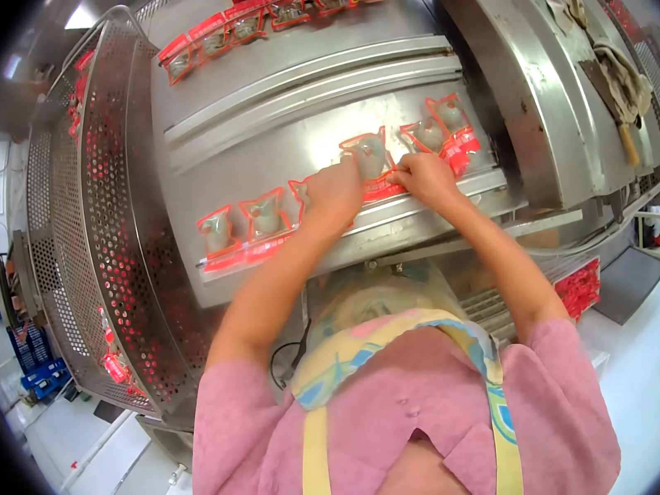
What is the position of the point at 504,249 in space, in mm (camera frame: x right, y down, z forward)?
(226, 3, 274)

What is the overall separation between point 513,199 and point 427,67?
302 mm

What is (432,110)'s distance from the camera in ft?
1.22

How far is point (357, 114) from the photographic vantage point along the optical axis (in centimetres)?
40.5

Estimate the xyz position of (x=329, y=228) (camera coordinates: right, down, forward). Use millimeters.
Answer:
(-1, -24, 311)

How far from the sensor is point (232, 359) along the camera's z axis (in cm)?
23.1

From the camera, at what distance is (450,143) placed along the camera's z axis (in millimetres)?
333

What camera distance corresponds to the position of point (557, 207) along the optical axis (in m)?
0.27

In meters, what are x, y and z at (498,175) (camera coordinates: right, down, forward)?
(0.300, -0.129, 0.369)

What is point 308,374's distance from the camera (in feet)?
0.84

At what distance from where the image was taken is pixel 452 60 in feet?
1.10

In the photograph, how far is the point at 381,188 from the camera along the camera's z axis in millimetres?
407

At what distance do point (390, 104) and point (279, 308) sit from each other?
1.247 ft

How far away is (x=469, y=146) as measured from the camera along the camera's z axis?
13.50 inches
